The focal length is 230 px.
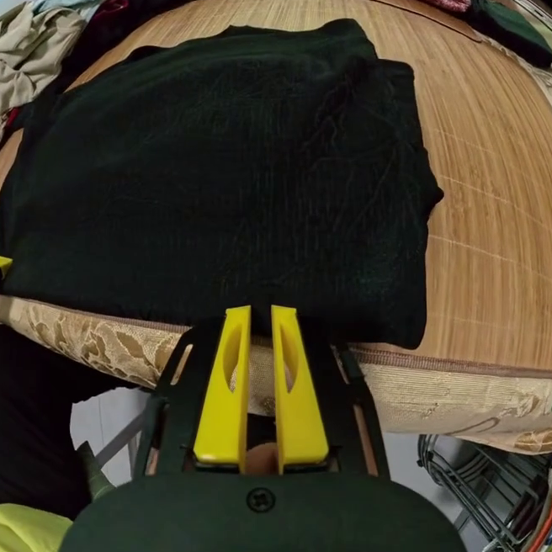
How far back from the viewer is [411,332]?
5.96 inches

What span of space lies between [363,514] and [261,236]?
0.168 metres

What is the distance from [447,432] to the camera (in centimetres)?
17.6

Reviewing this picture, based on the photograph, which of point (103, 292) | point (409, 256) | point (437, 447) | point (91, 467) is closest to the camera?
point (409, 256)

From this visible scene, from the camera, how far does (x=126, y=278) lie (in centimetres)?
18.3

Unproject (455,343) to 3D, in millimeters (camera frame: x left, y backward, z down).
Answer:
(-161, -167, 52)

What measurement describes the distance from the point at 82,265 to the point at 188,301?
5.26 inches

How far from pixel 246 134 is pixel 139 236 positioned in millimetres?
128

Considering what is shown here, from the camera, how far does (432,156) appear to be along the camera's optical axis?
20.5 centimetres

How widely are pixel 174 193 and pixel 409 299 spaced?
8.02 inches

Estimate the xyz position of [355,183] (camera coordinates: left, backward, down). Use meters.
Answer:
(-0.061, -0.172, -0.073)

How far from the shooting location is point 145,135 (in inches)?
8.04

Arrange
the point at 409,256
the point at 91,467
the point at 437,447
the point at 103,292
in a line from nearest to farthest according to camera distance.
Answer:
1. the point at 409,256
2. the point at 103,292
3. the point at 91,467
4. the point at 437,447

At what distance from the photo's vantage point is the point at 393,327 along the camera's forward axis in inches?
6.09

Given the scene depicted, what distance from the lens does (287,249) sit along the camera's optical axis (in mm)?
173

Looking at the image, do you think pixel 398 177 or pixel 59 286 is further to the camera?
pixel 59 286

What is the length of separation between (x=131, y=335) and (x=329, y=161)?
232 millimetres

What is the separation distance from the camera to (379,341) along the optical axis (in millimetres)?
161

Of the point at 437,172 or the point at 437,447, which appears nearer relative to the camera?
the point at 437,172

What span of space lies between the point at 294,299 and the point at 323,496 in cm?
13.5

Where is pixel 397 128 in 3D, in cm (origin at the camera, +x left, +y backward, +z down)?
(-10.1, -16.6, -12.9)

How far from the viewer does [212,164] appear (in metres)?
0.187

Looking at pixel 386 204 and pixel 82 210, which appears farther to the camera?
pixel 82 210
